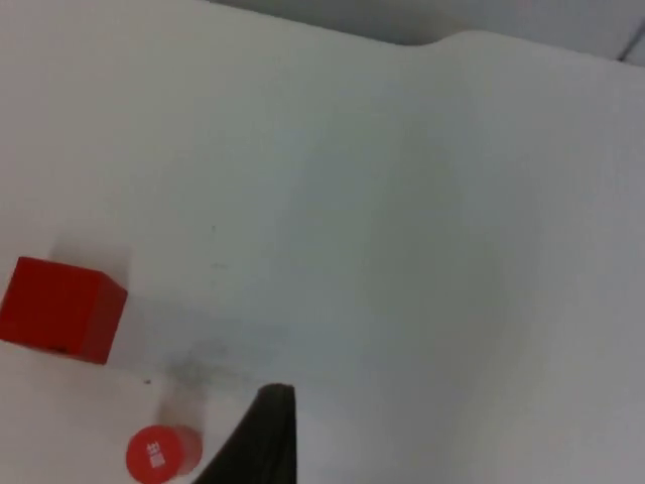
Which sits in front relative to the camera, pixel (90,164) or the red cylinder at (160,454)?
The red cylinder at (160,454) is closest.
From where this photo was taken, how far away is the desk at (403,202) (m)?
It's about 0.426 m away.
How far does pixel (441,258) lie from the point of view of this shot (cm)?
About 41.3 cm from the camera.
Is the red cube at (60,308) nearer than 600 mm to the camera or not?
yes
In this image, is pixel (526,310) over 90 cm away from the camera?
no
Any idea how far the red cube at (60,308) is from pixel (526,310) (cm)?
Approximately 28.4 cm.
